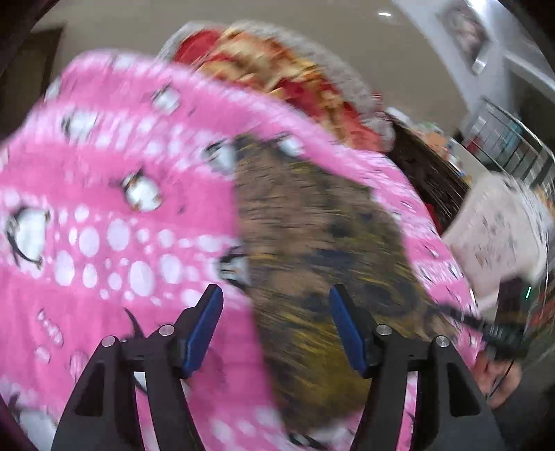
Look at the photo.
Question: From where the camera is, is the spot at pixel (253,377) the more distant one compared to the spot at pixel (272,92)?
Answer: nope

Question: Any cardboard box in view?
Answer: nope

Question: Depth of the pink penguin blanket located at (103,215) from the viewer? Use a full sentence.
Answer: The range from the camera to the pink penguin blanket located at (103,215) is 121 millimeters.

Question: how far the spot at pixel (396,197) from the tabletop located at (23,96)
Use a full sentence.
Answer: I don't see any tabletop in this image.

Question: How far is the spot at pixel (315,128) from the spot at pixel (213,272)? Use a full sentence.
Answer: The distance of the spot at pixel (315,128) from the spot at pixel (213,272) is about 420 millimeters.

